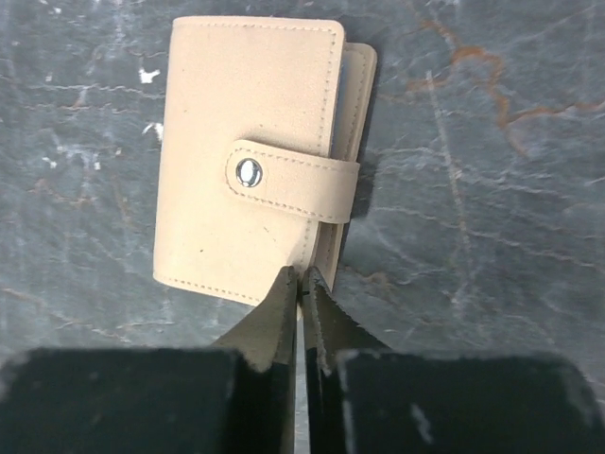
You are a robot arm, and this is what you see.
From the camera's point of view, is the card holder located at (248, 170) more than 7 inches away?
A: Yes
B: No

B: No

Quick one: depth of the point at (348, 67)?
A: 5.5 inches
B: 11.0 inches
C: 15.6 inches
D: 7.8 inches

A: 5.5 inches

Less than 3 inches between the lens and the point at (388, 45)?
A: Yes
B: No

B: No

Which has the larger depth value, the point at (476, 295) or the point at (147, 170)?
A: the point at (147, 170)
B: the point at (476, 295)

A: the point at (147, 170)

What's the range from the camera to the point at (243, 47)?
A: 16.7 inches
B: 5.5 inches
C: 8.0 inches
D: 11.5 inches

B: 5.5 inches

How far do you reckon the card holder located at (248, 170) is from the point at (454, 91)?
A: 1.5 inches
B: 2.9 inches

B: 2.9 inches

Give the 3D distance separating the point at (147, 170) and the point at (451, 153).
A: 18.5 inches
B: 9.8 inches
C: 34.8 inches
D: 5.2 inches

D: 5.2 inches

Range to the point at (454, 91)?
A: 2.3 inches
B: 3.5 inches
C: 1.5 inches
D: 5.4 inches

D: 5.4 inches

